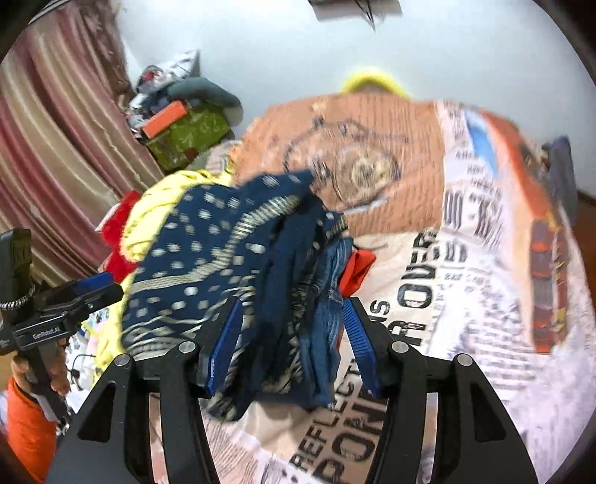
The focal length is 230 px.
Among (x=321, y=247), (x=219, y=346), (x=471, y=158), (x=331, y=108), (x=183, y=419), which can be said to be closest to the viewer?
(x=183, y=419)

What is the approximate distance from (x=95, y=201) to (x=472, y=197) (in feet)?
5.954

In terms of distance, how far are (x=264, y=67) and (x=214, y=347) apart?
1459mm

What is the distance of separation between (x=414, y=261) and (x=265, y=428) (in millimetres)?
242

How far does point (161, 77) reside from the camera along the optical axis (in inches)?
39.09

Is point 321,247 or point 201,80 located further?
point 201,80

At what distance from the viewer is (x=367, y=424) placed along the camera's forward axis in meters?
0.149

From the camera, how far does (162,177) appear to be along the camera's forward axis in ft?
4.826

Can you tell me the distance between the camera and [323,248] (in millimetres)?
233

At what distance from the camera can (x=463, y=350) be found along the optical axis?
0.476 ft

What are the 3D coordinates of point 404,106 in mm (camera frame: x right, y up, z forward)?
(258, 317, 401)

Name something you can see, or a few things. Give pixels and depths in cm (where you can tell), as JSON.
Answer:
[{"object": "newspaper-print bedspread", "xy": [447, 260], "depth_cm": 20.6}, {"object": "navy garment", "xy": [208, 267]}, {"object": "striped curtain", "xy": [56, 149]}, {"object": "orange sleeve", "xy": [22, 409]}]

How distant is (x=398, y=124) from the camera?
1.280 ft

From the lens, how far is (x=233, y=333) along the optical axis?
0.310ft

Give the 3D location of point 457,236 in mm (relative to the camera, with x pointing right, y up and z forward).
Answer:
(199, 12, 220)

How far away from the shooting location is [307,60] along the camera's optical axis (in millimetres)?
933

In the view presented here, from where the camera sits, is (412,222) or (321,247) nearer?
(321,247)

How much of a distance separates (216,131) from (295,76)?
2.146 ft
